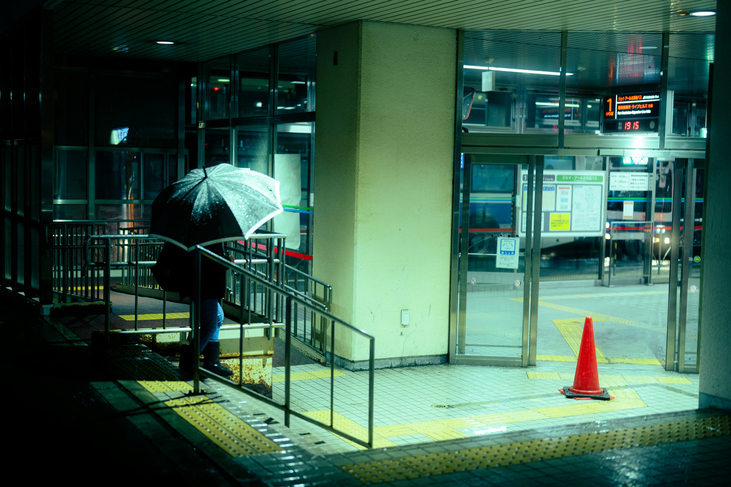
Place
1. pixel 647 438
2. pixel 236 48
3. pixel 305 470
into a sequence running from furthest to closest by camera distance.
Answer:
pixel 236 48 > pixel 647 438 > pixel 305 470

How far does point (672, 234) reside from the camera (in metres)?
8.57

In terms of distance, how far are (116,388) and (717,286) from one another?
14.1ft

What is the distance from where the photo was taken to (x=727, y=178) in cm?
507

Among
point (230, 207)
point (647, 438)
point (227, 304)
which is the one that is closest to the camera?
point (647, 438)

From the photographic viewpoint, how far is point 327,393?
7.16m

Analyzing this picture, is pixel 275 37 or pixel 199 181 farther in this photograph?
pixel 275 37

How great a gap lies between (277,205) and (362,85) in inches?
92.8

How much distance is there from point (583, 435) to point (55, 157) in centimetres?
976

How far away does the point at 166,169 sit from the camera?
1238 centimetres

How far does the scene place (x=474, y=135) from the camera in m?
8.28

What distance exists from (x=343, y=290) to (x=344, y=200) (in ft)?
3.30

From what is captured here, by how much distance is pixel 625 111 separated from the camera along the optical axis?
8.93 m

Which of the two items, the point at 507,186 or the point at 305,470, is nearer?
the point at 305,470

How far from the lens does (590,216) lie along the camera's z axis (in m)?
10.0

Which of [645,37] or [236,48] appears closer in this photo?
[645,37]

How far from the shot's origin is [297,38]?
8.93m

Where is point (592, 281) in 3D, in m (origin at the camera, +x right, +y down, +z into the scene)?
(4.79, 0.81, 15.37)

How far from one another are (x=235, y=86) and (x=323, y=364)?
15.2 ft

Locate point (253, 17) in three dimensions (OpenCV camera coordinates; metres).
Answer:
(-1.20, -2.43, 7.80)

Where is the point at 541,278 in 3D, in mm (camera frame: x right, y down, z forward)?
(3660, 738, 15148)

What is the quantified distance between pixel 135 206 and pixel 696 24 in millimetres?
8813

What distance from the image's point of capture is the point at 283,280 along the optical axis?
24.6 ft
